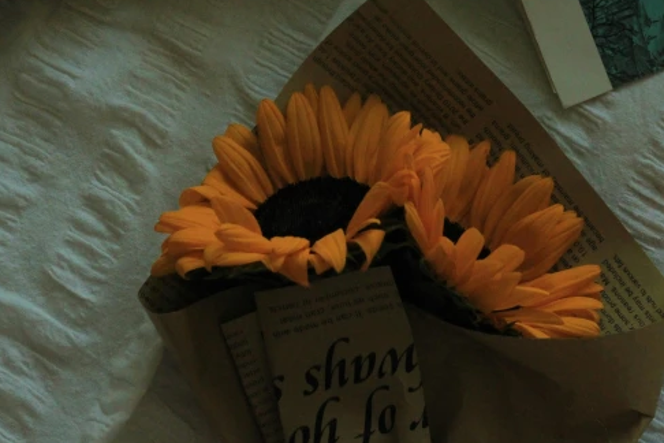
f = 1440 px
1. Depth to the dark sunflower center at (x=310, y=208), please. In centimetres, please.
55.2
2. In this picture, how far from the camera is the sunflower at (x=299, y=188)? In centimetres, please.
55.9
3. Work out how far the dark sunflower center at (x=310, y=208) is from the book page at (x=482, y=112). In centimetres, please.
9.1
